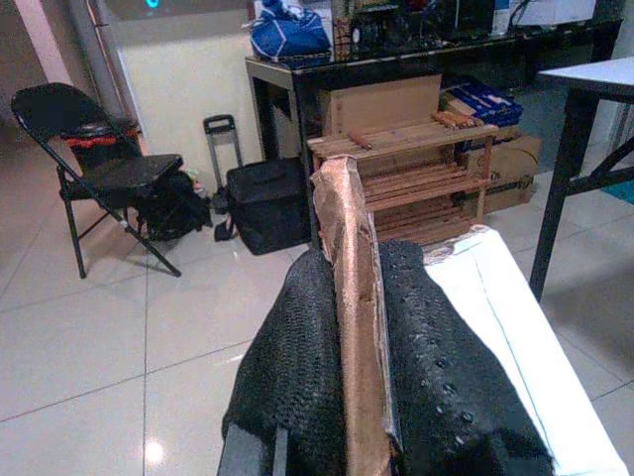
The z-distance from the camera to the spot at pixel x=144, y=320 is 130.2 centimetres.
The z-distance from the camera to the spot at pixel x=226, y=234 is 172.7 centimetres.
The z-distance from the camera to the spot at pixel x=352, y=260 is 7.5 centimetres.
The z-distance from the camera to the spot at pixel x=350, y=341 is 6.4 centimetres.
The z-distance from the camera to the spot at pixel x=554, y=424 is 10.9 centimetres.
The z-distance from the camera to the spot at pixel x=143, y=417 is 99.3 centimetres.
